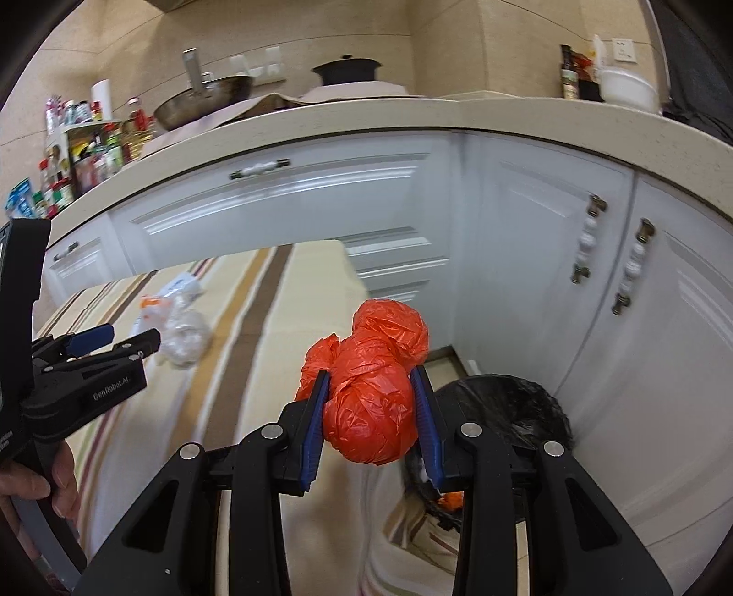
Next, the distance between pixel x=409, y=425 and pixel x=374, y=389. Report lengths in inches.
~0.8 inches
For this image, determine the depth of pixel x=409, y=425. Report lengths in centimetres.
Approximately 9.8 centimetres.
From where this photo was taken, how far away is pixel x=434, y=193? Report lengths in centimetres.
Somewhere near 56.8 centimetres.
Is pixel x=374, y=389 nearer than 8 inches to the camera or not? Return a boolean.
True
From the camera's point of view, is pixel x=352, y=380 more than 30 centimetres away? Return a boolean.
False
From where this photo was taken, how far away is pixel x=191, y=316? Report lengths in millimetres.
Estimated at 210 millimetres.
